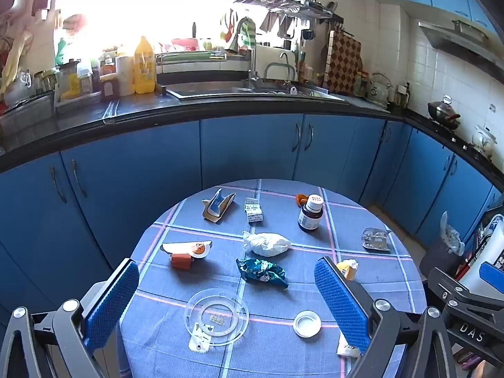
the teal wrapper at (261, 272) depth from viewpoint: 30.9 cm
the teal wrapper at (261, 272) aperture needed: 3.4 cm
